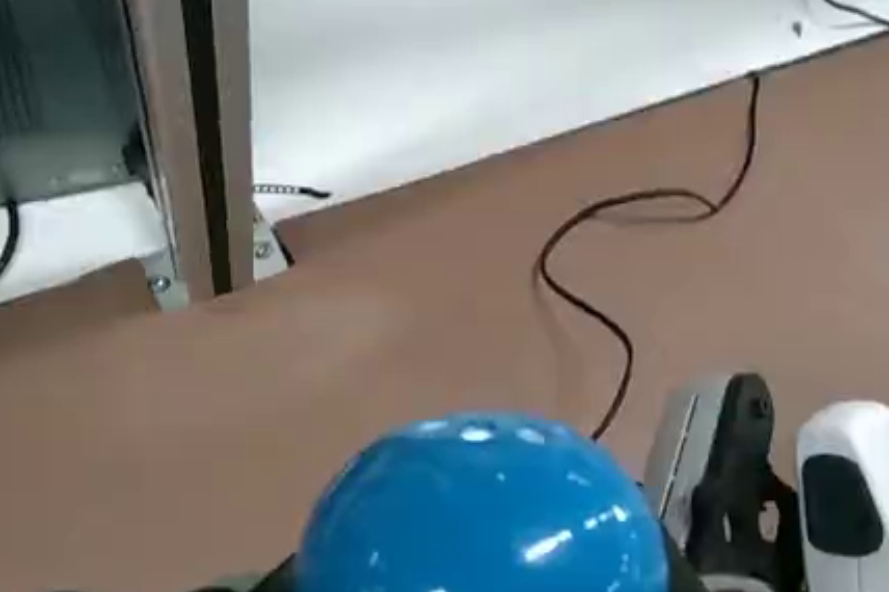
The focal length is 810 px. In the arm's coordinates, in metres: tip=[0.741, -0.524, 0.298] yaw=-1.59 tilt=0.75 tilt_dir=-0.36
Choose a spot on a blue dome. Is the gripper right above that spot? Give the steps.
Blue dome: at (480, 570)
Spot straight below the gripper: (505, 526)
Offset right in the picture ≈ -0.015 m
Offset up in the picture ≈ -0.019 m
Picture right, in the arm's axes = (cos(yaw), sin(yaw)) = (cos(-1.59), sin(-1.59)) = (-0.019, -1.000)
Picture up, in the arm's axes = (-sin(yaw), cos(yaw)) = (1.000, -0.019)
Move = offset right × picture right + offset up × picture up = -0.015 × (-0.019, -1.000) + (-0.019) × (1.000, -0.019) = (-0.019, 0.015) m
Goal = tip + move = (0.741, -0.524) + (-0.019, 0.015) = (0.722, -0.509) m
Length of the move = √((-0.019)² + 0.015²) = 0.024 m
Lined up (within 0.02 m)? 0.024 ≥ 0.02, so no
